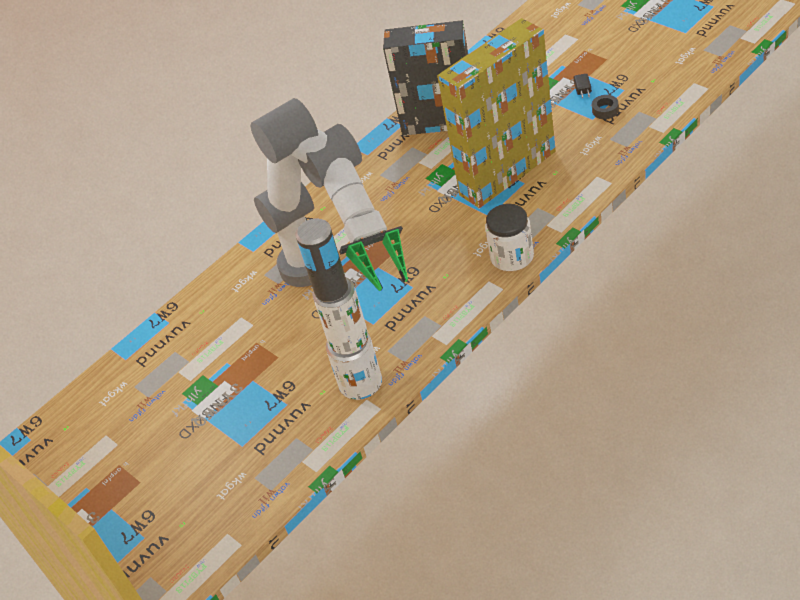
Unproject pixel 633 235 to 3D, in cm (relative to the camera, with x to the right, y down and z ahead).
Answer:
(57.8, -16.0, 302.2)

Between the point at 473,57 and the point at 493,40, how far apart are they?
0.179 feet

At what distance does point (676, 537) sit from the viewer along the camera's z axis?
8.052 ft

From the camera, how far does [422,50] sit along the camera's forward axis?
228.9 centimetres

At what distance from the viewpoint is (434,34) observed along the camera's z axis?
2.290 m

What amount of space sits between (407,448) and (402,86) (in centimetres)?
82.2

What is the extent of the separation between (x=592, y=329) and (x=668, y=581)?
66.6 centimetres

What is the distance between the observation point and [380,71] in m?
3.636

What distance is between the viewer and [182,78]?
378.2 centimetres

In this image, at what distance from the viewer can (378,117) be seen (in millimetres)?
3494

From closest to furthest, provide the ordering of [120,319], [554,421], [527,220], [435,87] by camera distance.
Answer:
[527,220], [435,87], [554,421], [120,319]

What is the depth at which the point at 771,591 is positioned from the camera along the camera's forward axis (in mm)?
2344

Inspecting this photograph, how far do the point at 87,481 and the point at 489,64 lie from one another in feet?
3.183

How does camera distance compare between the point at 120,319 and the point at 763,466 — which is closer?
the point at 763,466

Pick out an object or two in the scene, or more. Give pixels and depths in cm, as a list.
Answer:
- jar [509,237]: 209.1 cm
- box [498,112]: 216.5 cm

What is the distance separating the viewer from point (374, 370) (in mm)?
1990

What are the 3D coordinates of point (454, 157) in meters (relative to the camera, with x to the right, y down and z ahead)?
(0.099, -0.260, 2.227)

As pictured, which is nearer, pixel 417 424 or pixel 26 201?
pixel 417 424
